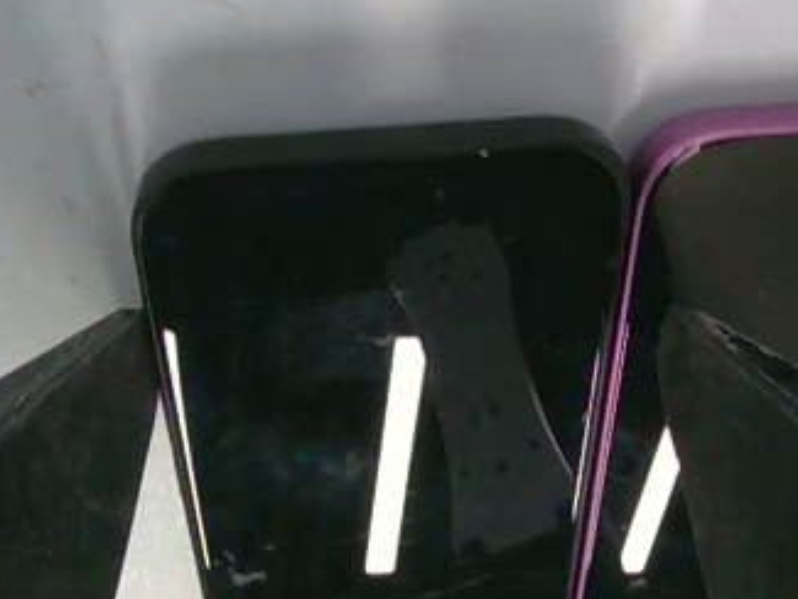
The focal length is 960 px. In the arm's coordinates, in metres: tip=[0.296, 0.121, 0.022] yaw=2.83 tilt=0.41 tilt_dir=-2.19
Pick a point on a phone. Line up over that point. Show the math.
Phone: pixel (381, 303)
Going straight down, the gripper lands at: (406, 321)
Error right in the picture ≈ -0.004 m
Error up in the picture ≈ 0.004 m
Picture right, in the arm's axes = (cos(yaw), sin(yaw)) = (cos(2.83), sin(2.83)) = (-0.952, 0.307)
Picture up, in the arm's axes = (-sin(yaw), cos(yaw)) = (-0.307, -0.952)
Move = error right × picture right + error up × picture up = -0.004 × (-0.952, 0.307) + 0.004 × (-0.307, -0.952) = (0.003, -0.005) m
New position = tip + move = (0.296, 0.121) + (0.003, -0.005) = (0.299, 0.116) m
Distance to move = √(0.003² + (-0.005)²) = 0.006 m
Lined up before the move (within 0.02 m)? 0.006 < 0.02, so yes
